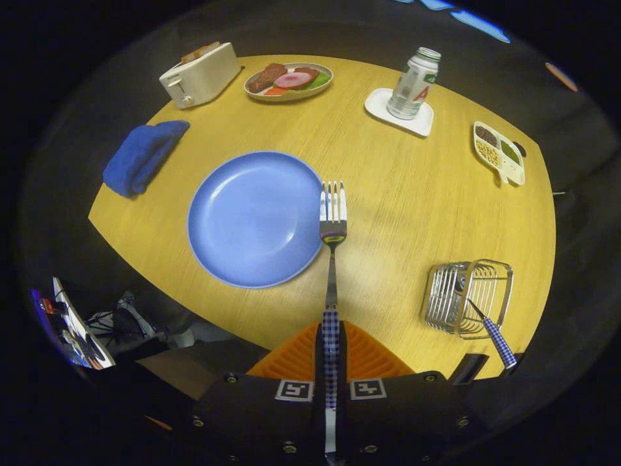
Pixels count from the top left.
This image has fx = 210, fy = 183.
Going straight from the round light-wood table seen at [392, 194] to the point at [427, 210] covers 2.5 inches.
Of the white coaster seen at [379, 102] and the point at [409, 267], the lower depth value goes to the point at [409, 267].
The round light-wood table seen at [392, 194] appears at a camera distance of 11.8 inches.
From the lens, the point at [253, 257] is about 11.3 inches away.
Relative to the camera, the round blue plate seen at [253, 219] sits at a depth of 11.9 inches.
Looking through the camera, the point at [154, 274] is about 12.2 inches away.
